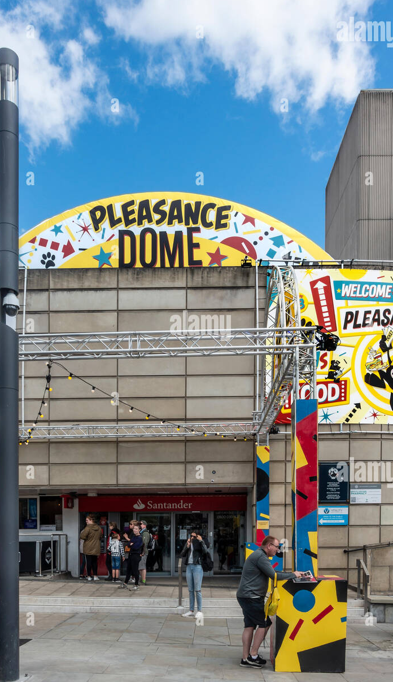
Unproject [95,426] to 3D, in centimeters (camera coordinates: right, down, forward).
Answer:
(-254, 216, 1572)

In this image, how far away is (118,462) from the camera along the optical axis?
16.7 meters

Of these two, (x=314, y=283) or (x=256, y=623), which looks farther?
(x=314, y=283)

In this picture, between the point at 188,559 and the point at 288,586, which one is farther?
the point at 188,559

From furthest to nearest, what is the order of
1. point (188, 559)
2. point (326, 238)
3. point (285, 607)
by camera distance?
1. point (326, 238)
2. point (188, 559)
3. point (285, 607)

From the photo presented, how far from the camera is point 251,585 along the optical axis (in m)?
7.63

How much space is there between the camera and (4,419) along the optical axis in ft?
23.1

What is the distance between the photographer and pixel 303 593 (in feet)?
24.8

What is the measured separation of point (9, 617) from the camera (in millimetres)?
6707

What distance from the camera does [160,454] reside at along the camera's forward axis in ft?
54.7

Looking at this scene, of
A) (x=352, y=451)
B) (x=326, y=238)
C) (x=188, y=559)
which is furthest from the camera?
(x=326, y=238)

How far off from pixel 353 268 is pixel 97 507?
9901 millimetres

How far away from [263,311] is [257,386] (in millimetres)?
2106

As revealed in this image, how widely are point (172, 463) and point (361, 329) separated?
20.2ft

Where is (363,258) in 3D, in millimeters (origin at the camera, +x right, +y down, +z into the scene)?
(7307, -3622, 27334)

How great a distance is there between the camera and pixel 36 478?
54.8ft

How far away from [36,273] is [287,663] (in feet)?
41.1

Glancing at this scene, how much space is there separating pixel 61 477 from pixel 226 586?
520cm

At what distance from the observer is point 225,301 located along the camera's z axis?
17.0m

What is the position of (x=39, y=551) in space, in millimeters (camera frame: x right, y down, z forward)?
(-4003, 5353, 15808)

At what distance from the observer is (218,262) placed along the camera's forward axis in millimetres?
18322

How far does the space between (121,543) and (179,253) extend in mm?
8260

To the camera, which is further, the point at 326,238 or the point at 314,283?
the point at 326,238
